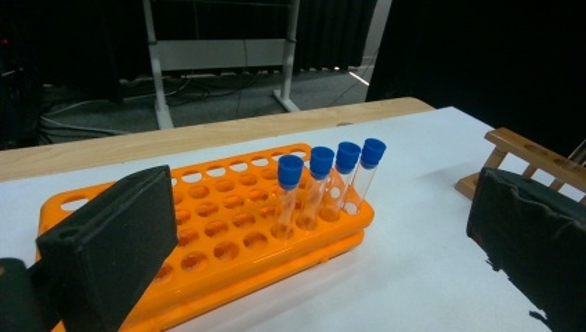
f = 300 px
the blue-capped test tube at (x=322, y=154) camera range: 203 mm
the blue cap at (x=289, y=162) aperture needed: 14 mm
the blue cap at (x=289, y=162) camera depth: 194 mm
